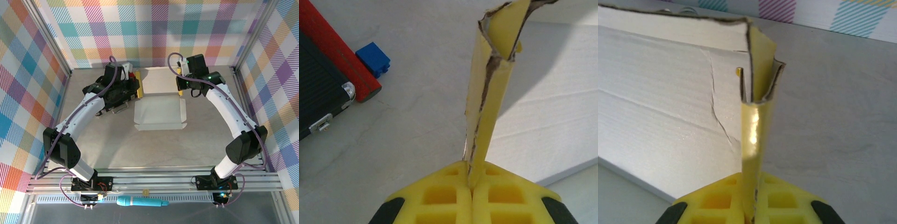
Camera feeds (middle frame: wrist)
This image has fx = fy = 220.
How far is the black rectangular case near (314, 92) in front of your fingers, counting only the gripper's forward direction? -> ~14.4 cm.
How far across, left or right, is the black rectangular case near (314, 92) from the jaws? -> Left 17.2 cm.
